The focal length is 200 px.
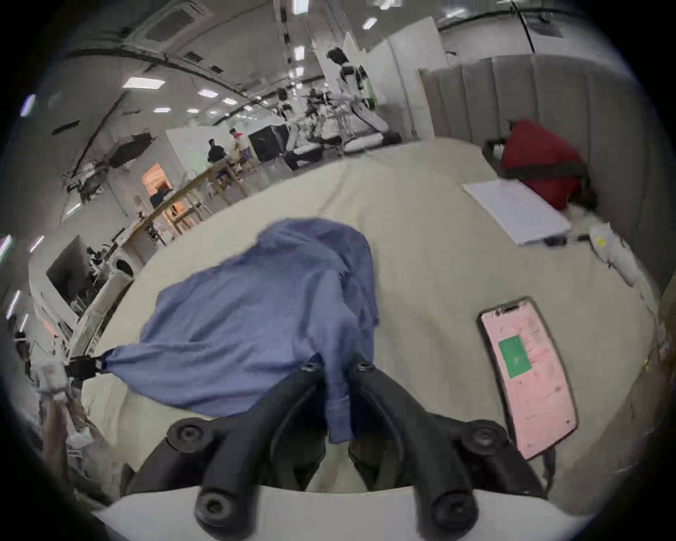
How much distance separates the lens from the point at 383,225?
0.348 m

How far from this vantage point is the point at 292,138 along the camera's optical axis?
9.871 ft

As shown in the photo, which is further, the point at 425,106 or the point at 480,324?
the point at 425,106

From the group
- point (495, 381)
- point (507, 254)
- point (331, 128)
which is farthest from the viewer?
point (331, 128)

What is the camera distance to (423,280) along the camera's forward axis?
238mm

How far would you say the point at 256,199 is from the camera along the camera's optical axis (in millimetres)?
840

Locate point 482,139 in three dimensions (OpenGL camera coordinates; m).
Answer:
(0.503, 0.456, -0.471)

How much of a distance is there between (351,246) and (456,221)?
0.618ft

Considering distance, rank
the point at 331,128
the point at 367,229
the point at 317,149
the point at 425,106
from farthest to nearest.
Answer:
the point at 331,128 > the point at 317,149 > the point at 425,106 > the point at 367,229

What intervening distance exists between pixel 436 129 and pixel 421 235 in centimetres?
83.1

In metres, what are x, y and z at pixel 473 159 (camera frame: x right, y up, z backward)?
(0.408, 0.338, -0.451)

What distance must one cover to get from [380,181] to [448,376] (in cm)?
49.0

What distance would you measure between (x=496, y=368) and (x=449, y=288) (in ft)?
0.358

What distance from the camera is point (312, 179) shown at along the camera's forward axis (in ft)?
2.441

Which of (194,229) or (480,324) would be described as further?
(194,229)

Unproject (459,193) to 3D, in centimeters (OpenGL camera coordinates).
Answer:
(25.6, 16.3, -35.0)

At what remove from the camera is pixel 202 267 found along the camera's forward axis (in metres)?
0.491

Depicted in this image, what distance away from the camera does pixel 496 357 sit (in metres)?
0.137

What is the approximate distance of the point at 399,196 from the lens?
411 millimetres

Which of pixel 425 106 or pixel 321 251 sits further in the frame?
pixel 425 106

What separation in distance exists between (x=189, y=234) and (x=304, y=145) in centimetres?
300.6

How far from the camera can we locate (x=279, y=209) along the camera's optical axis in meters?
0.592

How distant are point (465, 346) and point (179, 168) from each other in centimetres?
777.1
